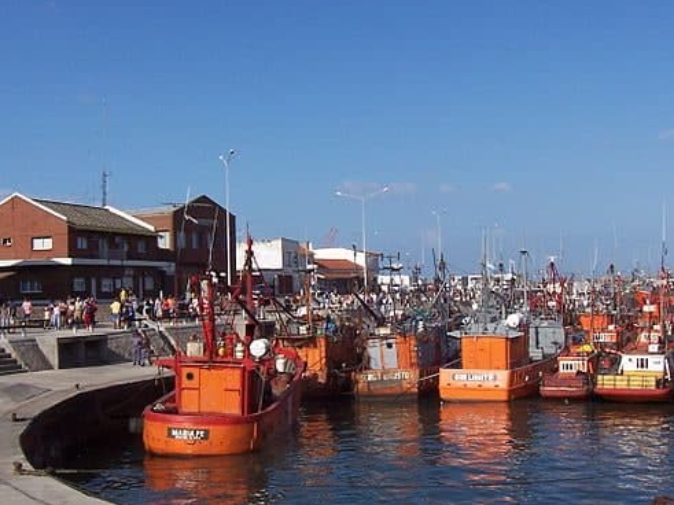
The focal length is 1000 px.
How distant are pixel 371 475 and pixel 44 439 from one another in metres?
8.32

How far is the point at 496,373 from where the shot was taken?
41.4m

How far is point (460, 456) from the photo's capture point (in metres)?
28.8

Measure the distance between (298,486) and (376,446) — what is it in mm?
7336

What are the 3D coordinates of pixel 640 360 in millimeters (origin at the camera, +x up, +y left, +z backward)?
(-4359, -12274, -40803)

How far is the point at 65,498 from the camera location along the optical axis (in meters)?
14.2

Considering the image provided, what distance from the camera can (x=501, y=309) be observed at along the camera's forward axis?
195 ft

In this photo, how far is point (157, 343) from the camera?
4829 cm

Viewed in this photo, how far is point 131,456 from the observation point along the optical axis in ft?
96.1

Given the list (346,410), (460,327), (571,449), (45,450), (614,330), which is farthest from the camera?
(460,327)

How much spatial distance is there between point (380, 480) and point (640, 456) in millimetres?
8480

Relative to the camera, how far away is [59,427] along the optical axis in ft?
90.6

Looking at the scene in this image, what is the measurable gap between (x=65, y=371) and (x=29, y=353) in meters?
1.50

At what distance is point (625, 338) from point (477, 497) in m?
35.2

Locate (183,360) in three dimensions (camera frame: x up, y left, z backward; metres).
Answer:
(-3.03, 4.33, -28.12)

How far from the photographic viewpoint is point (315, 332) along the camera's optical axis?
46.3 metres

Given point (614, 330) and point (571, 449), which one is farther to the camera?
point (614, 330)

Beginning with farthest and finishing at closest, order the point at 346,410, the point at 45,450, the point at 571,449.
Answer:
the point at 346,410, the point at 571,449, the point at 45,450

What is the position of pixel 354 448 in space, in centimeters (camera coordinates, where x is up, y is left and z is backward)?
(-599, -54, -3077)

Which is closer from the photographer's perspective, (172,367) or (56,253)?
(172,367)

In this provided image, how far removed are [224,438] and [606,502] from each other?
32.3ft

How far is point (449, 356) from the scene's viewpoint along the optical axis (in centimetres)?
5274

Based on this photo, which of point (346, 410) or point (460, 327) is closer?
point (346, 410)
